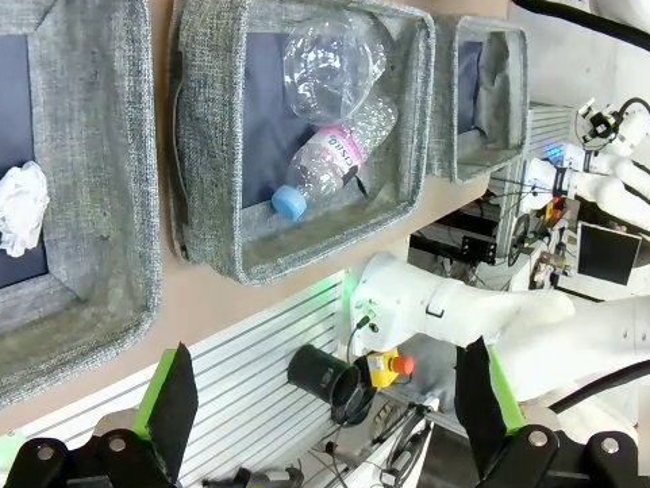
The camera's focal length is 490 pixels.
1. Is pixel 169,210 nearer than 20 centimeters to the camera or not? Yes or no?
No.
2. Is the distance from the camera to pixel 34,354 greater than the distance to pixel 565,153? Yes or no?
No.
3. what is distance between pixel 212,281 and pixel 169,210
Reply in plain English.
About 9.4 centimeters, straight-line.
4. Give me the depth of pixel 12,0. Reply in plain English.
Its depth is about 21.9 centimeters.
5. Please compare pixel 77,208 and pixel 212,281 and say which is nearer to the camera. Reply in plain English.
Closer: pixel 77,208
6. Looking at this photo, what's the depth of pixel 210,314? Reply in plain English.
Roughly 44.9 centimeters from the viewpoint.
7. What distance separates pixel 565,153 from pixel 12,0? Reply in plain English.
Just about 205.2 centimeters.
